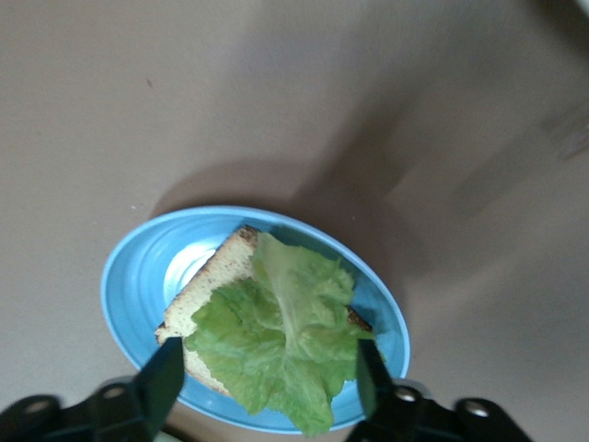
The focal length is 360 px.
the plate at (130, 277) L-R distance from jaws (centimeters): 9.6 to the left
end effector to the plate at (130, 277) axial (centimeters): 6.9
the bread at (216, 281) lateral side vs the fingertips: left
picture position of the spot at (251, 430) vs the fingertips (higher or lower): lower
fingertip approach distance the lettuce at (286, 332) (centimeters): 3.3
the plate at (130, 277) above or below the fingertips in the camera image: above
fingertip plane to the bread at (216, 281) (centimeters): 5.5
